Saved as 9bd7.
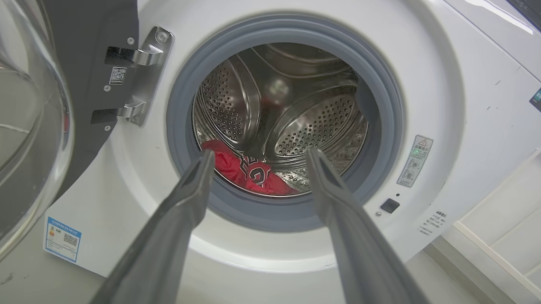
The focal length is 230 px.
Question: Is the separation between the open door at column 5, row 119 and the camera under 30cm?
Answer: yes

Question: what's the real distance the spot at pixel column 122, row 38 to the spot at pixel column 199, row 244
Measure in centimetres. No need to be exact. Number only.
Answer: 36

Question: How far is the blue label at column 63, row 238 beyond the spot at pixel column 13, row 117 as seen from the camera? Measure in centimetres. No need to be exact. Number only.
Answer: 26

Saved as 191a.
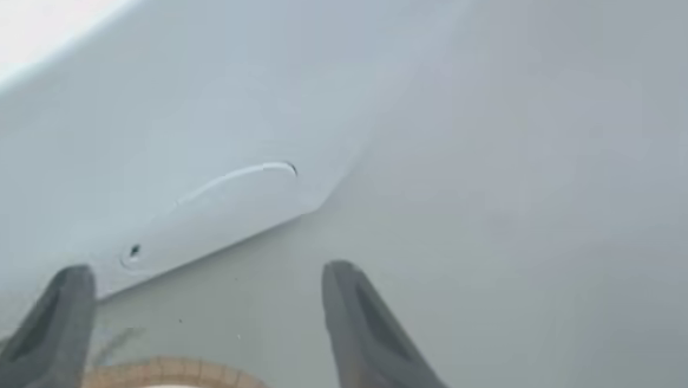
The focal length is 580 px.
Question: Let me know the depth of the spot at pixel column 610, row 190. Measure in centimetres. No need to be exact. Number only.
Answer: 60

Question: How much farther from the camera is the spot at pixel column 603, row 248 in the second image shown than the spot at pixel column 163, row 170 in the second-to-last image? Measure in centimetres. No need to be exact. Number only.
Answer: 18

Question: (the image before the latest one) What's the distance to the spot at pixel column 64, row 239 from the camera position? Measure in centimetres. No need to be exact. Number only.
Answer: 44

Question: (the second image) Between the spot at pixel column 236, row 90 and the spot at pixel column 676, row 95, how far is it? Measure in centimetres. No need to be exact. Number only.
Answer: 61

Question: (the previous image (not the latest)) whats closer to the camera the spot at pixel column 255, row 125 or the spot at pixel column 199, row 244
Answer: spot at pixel column 199, row 244

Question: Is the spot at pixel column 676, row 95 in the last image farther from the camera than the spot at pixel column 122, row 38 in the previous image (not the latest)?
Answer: yes

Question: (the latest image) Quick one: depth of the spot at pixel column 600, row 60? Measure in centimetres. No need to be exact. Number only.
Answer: 70

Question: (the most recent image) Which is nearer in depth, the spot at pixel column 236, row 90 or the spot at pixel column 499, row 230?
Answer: spot at pixel column 236, row 90

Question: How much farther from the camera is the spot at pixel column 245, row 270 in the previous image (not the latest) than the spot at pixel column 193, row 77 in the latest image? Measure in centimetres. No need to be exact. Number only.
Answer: 22

